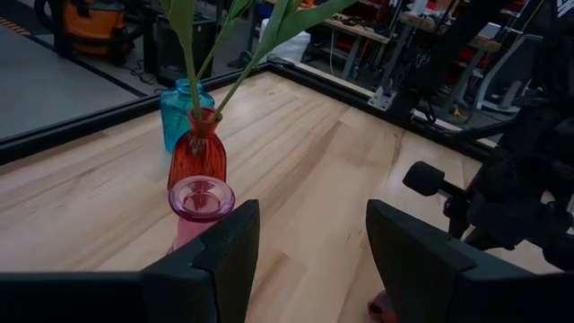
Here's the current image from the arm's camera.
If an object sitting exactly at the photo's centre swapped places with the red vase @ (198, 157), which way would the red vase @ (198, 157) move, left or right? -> right
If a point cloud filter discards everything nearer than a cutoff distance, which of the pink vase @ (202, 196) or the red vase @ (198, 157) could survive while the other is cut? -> the red vase
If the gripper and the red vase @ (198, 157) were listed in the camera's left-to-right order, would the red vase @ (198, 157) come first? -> yes
